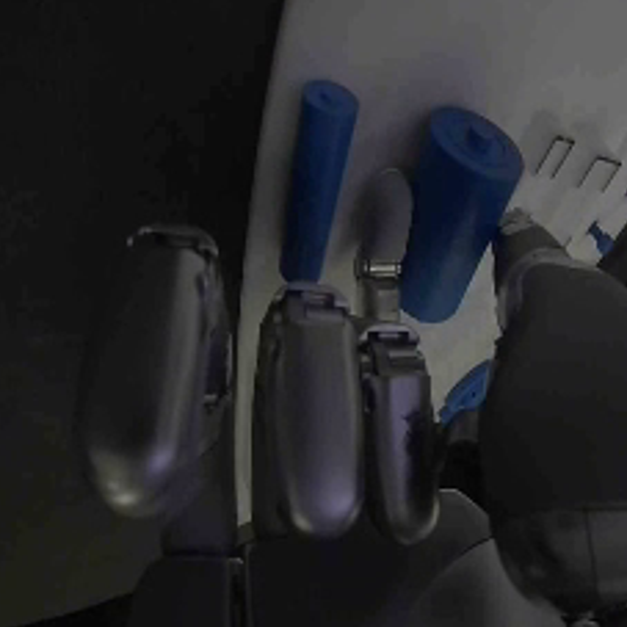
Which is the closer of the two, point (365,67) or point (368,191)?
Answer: point (365,67)
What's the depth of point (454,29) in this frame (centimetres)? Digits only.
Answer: 8.2
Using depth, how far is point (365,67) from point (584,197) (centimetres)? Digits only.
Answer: 15.7
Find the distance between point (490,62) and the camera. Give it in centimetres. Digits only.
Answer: 9.2
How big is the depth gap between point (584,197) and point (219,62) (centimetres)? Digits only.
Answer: 8.8
